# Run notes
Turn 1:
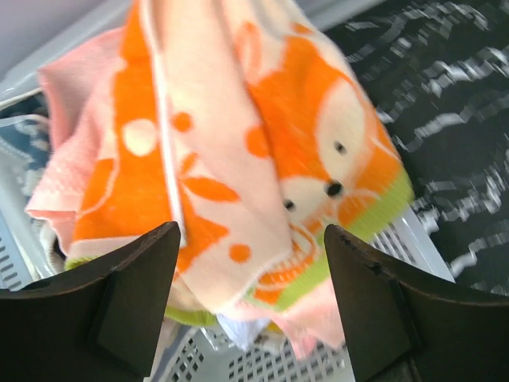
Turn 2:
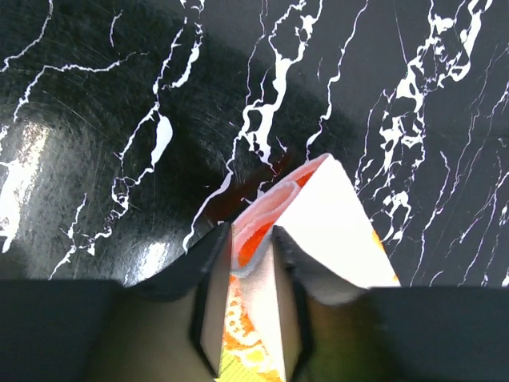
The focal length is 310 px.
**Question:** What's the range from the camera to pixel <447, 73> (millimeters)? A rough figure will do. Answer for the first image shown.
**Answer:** Roughly 326mm.

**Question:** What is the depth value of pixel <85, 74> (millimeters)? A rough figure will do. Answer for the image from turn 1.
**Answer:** Roughly 243mm.

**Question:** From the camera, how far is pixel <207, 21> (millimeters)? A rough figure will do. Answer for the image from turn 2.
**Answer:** Roughly 164mm.

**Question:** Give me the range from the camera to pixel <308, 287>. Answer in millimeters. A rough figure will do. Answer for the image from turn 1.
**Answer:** Roughly 276mm.

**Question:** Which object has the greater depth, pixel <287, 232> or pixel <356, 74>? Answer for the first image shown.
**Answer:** Pixel <356, 74>.

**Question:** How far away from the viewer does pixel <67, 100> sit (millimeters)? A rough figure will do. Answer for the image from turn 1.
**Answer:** Roughly 238mm.

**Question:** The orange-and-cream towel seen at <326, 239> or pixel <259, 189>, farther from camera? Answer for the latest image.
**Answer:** Pixel <259, 189>.

